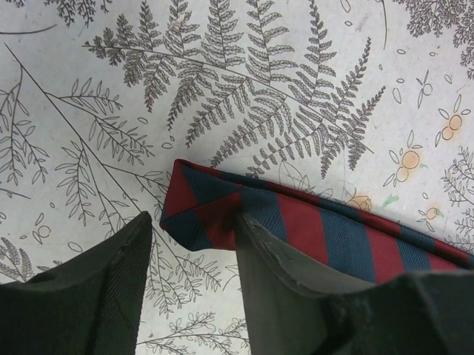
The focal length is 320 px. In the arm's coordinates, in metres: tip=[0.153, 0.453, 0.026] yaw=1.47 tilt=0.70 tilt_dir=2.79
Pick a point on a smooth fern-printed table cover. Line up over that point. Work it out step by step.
Smooth fern-printed table cover: at (330, 97)
Going straight down, the gripper lands at: (189, 214)
Offset right in the image ≈ 0.080 m
Offset up in the image ≈ 0.057 m
Image right, in the arm's axes = (cos(yaw), sin(yaw)) = (cos(1.47), sin(1.47)) = (0.101, 0.995)
Image up, in the arm's axes = (-sin(yaw), cos(yaw)) = (-0.995, 0.101)
Move = offset right * image right + offset up * image up = 0.080 * (0.101, 0.995) + 0.057 * (-0.995, 0.101) = (-0.049, 0.085) m
Goal = tip + move = (0.153, 0.453) + (-0.049, 0.085) = (0.104, 0.538) m
Distance to move = sqrt((-0.049)^2 + 0.085^2) = 0.098 m
Lined up before the move (within 0.02 m)? 0.098 >= 0.02, so no
